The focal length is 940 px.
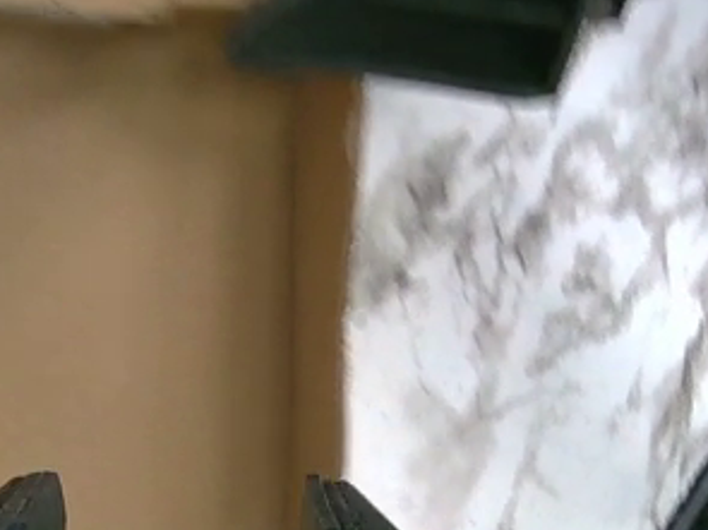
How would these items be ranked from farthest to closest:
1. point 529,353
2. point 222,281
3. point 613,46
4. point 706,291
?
point 706,291, point 613,46, point 529,353, point 222,281

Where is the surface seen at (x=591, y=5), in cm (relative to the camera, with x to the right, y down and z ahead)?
(5.1, -5.6, 22.3)

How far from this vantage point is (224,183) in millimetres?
296

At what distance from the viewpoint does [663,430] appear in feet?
1.483

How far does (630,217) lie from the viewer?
445 mm

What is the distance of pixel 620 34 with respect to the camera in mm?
449

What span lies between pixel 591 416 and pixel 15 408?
0.258 meters

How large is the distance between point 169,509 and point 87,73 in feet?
0.436

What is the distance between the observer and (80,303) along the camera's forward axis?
0.274 meters

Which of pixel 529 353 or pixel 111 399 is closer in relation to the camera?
pixel 111 399

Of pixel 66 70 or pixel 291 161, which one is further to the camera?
pixel 291 161

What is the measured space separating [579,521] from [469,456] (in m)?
0.074

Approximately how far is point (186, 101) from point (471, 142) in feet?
0.450

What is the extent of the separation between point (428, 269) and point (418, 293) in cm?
1.0

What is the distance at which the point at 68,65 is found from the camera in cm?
27.2

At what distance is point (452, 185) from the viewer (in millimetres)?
379

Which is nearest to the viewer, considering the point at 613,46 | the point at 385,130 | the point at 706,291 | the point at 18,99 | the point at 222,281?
the point at 18,99

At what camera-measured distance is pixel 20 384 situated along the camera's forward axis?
26.4 centimetres

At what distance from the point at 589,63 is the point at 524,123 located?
0.167 ft

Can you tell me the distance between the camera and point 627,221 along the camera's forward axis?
1.456ft

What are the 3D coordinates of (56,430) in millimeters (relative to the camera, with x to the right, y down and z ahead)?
(-88, 49, 267)

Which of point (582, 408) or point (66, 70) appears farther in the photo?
point (582, 408)

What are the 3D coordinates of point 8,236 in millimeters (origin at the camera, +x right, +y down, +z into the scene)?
(-100, -9, 266)
